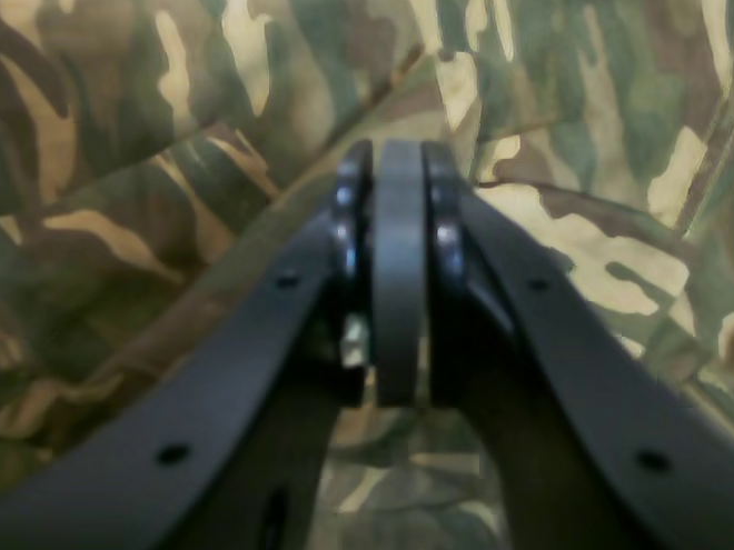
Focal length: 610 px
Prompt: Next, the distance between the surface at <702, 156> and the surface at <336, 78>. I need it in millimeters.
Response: approx. 128 mm

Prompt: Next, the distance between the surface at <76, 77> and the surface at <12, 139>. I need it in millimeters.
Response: approx. 29 mm

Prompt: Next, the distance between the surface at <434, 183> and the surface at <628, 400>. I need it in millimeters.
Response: approx. 51 mm

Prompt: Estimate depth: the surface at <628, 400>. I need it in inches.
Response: approx. 2.4 in

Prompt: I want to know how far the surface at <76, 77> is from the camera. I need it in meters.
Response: approx. 0.201 m

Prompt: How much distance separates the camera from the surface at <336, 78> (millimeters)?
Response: approx. 199 mm

